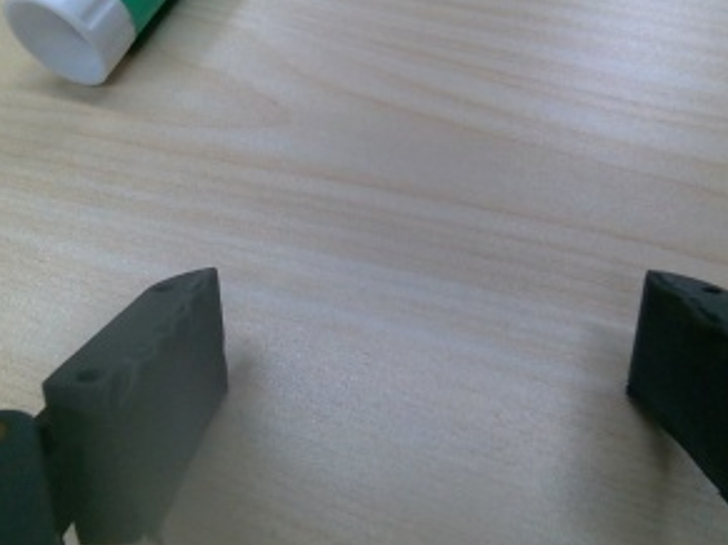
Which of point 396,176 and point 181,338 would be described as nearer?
point 181,338

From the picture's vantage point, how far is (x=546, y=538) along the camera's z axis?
9.0 cm

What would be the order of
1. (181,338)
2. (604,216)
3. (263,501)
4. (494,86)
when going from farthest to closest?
(494,86) > (604,216) > (263,501) > (181,338)

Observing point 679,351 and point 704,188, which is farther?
point 704,188

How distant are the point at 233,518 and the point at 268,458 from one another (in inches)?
0.44

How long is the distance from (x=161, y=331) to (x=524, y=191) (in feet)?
0.29

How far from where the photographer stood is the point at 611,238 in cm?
11.8

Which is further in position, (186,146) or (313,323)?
(186,146)

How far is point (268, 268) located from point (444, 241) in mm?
38

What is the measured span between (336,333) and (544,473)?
4.6cm

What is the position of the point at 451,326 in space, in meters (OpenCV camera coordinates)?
(0.018, 0.011, 0.109)

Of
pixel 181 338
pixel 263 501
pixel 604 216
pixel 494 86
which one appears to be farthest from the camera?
pixel 494 86

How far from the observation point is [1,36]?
0.508 feet

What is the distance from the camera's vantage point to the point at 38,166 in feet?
0.43

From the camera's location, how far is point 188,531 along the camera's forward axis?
3.64 inches

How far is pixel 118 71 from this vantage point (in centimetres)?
14.7

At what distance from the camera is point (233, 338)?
4.30 inches

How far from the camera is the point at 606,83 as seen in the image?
140 mm

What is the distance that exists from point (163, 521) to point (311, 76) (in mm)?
109

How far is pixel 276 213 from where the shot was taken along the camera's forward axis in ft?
0.41

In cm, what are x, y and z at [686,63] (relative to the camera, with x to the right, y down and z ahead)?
(8.7, -5.7, 14.3)

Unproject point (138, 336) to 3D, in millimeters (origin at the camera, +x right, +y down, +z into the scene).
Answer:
(-26, 7, 65)

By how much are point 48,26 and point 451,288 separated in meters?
0.11
